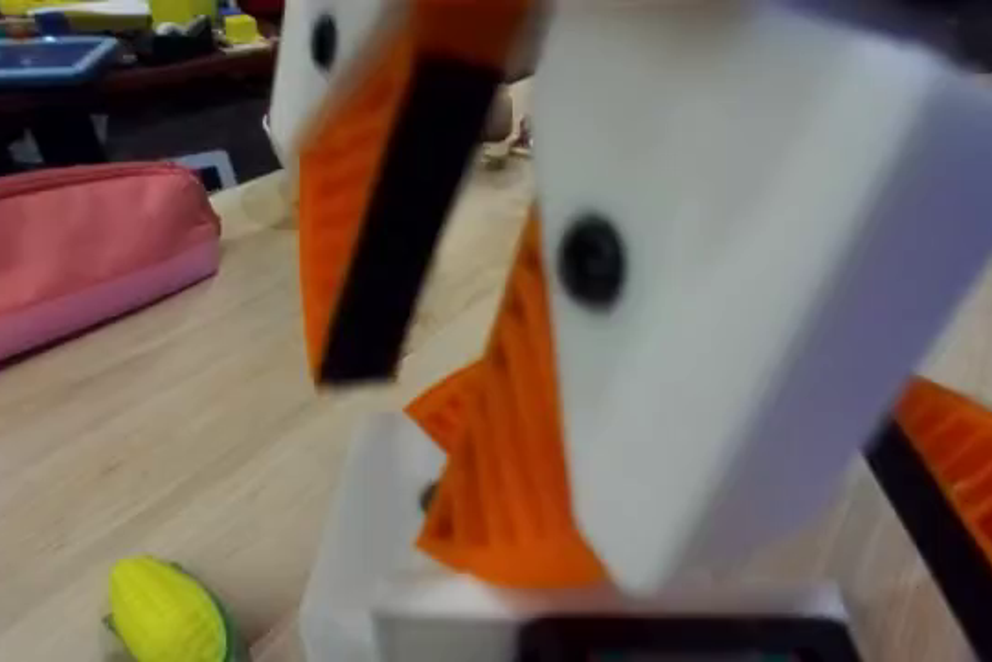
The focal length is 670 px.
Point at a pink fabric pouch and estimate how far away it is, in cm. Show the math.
Position in the image: (57, 249)
Endpoints: (55, 168), (89, 328)
Span in pixels = sqrt((89 - 55)^2 + (328 - 168)^2) = 164 px
Real span: about 11.4 cm
Depth = focal length * real span / span in pixels = 670 * 11.4 / 164 = 46.6 cm
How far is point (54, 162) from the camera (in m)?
1.327
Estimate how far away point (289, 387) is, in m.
0.429
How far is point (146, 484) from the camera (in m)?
0.363
